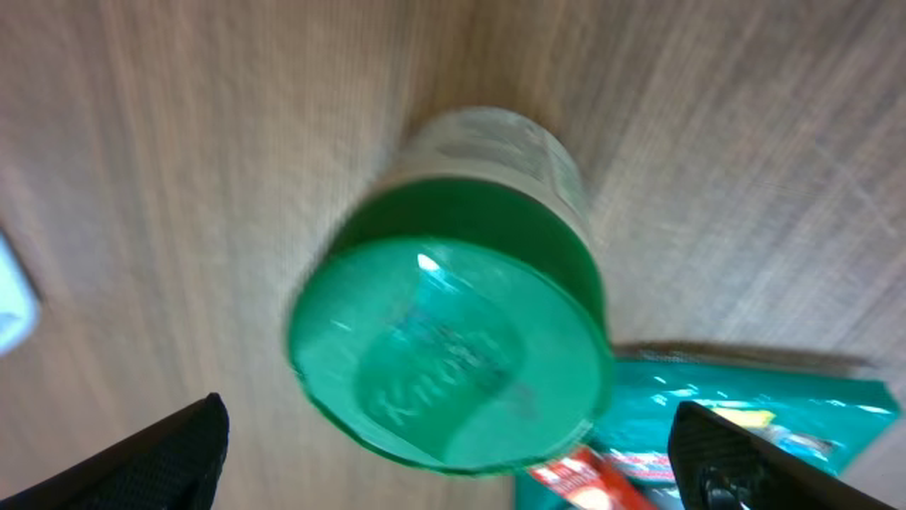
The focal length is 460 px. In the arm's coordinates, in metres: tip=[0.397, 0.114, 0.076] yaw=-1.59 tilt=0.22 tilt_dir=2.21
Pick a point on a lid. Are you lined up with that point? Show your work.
Lid: pixel (450, 359)
Spot straight below the gripper: (447, 422)
Gap right in the picture ≈ 0.001 m
Gap up in the picture ≈ 0.018 m
Picture right, in the arm's axes = (cos(yaw), sin(yaw)) = (cos(-1.59), sin(-1.59)) = (-0.019, -1.000)
Picture up, in the arm's axes = (-sin(yaw), cos(yaw)) = (1.000, -0.019)
Move = gap right · picture right + gap up · picture up = 0.001 · (-0.019, -1.000) + 0.018 · (1.000, -0.019) = (0.018, -0.001) m
New position = tip + move = (0.397, 0.114) + (0.018, -0.001) = (0.415, 0.113) m
Distance to move = √(0.018² + (-0.001)²) = 0.018 m
Lined up (within 0.02 m)? 0.018 < 0.02, so yes
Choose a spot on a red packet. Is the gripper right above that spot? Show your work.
Red packet: pixel (581, 476)
Spot straight below the gripper: (447, 422)
Gap right in the picture ≈ 0.046 m
Gap up in the picture ≈ -0.103 m
Picture right, in the arm's axes = (cos(yaw), sin(yaw)) = (cos(-1.59), sin(-1.59)) = (-0.019, -1.000)
Picture up, in the arm's axes = (-sin(yaw), cos(yaw)) = (1.000, -0.019)
Move = gap right · picture right + gap up · picture up = 0.046 · (-0.019, -1.000) + (-0.103) · (1.000, -0.019) = (-0.104, -0.044) m
New position = tip + move = (0.397, 0.114) + (-0.104, -0.044) = (0.293, 0.070) m
Distance to move = √((-0.104)² + (-0.044)²) = 0.113 m
Lined up (within 0.02 m)? 0.113 ≥ 0.02, so no
